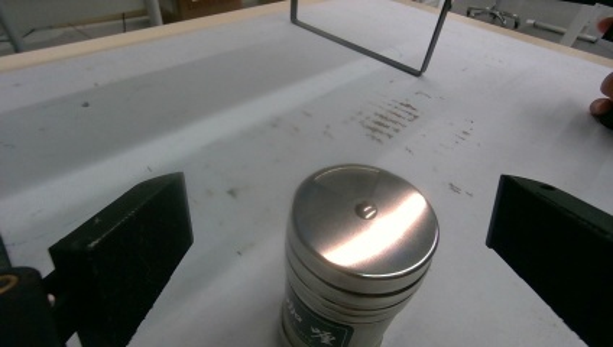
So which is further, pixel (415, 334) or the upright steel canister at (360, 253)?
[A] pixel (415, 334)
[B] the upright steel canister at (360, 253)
A
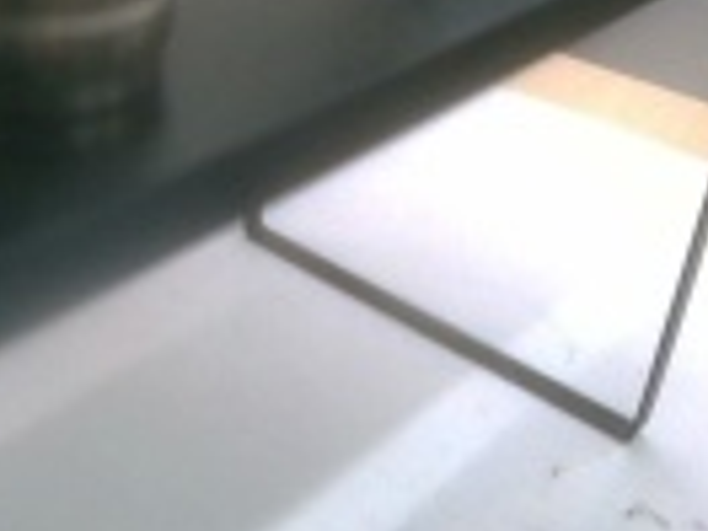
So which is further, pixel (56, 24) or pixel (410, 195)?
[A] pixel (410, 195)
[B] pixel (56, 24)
A
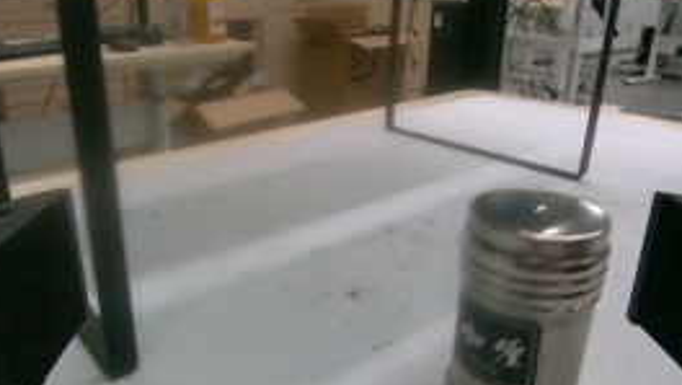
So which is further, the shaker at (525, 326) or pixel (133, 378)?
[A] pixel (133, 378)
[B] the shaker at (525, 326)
A
